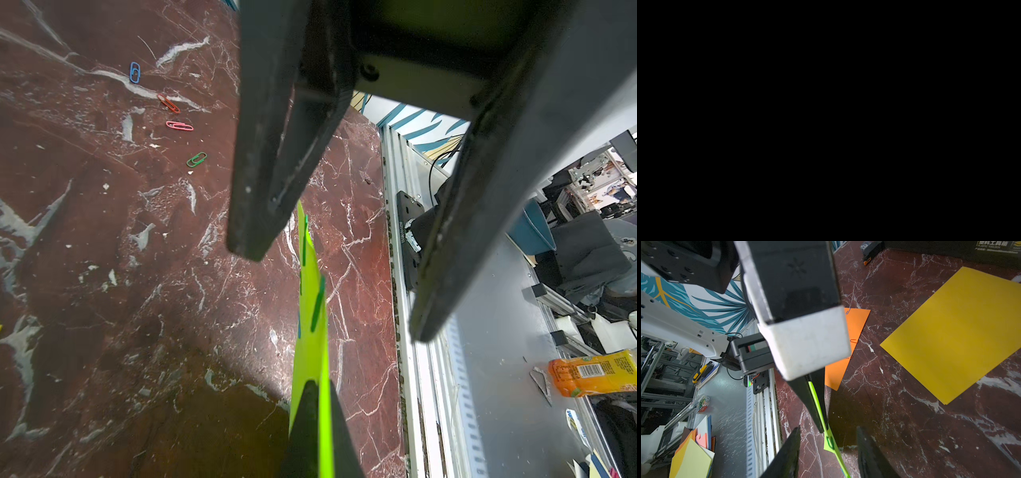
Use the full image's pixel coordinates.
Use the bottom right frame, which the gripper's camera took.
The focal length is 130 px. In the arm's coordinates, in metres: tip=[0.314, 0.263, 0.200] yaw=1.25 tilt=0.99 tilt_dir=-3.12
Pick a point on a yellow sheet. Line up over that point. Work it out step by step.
Yellow sheet: at (953, 333)
Going straight down, the gripper lands at: (875, 429)
Gap right in the picture ≈ 0.158 m
Gap up in the picture ≈ 0.144 m
Picture right, in the arm's axes = (cos(yaw), sin(yaw)) = (cos(1.25), sin(1.25)) = (0.315, 0.949)
Picture up, in the arm's axes = (-sin(yaw), cos(yaw)) = (-0.949, 0.315)
Move = gap right × picture right + gap up × picture up = 0.158 × (0.315, 0.949) + 0.144 × (-0.949, 0.315) = (-0.087, 0.195) m
Target = tip + move = (0.314, 0.263) + (-0.087, 0.195) = (0.227, 0.458) m
Distance to move = √((-0.087)² + 0.195²) = 0.214 m
Lined up before moving (within 0.02 m)? 0.214 ≥ 0.02, so no
